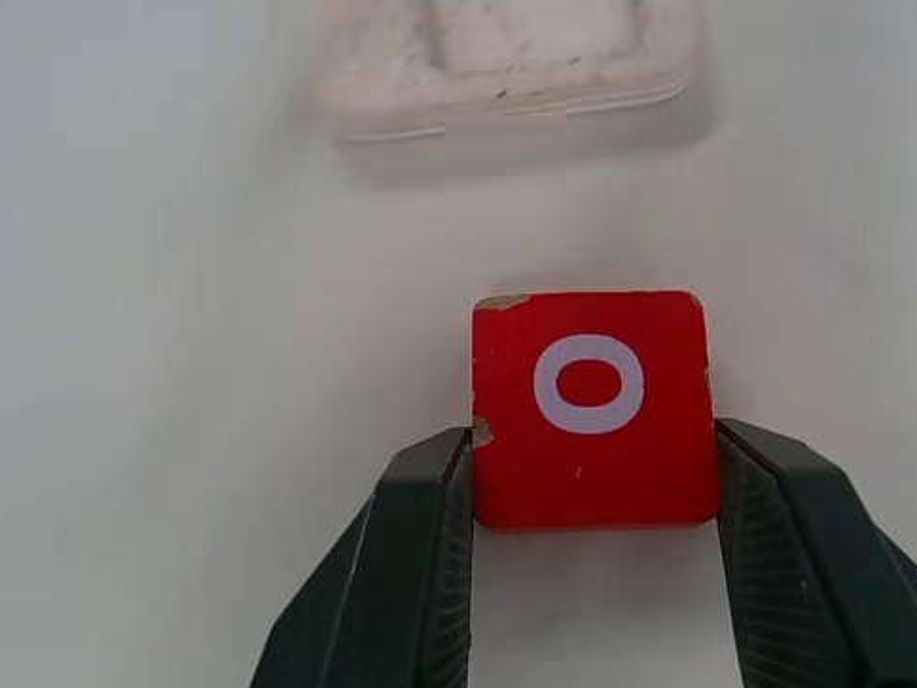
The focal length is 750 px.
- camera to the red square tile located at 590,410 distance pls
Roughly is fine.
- approximately 10 centimetres
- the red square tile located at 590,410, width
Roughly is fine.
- approximately 3 centimetres
